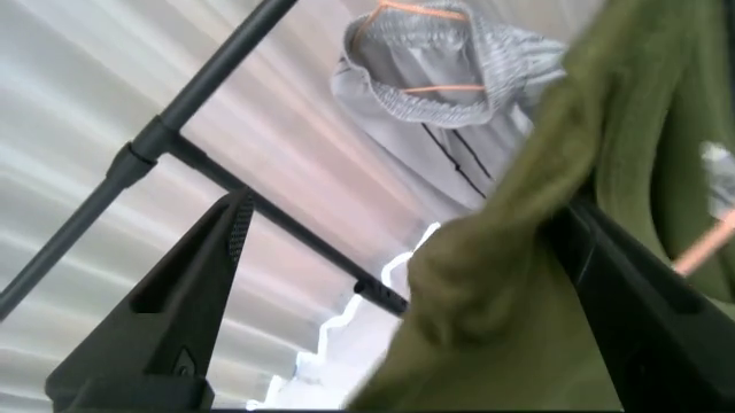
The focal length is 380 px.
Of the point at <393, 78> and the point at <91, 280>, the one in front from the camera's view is the point at <393, 78>.
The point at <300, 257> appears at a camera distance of 53.5 in.
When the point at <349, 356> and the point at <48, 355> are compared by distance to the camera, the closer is the point at <48, 355>.
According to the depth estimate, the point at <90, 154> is 35.7 in from the camera.
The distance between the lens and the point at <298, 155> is 45.5 in.
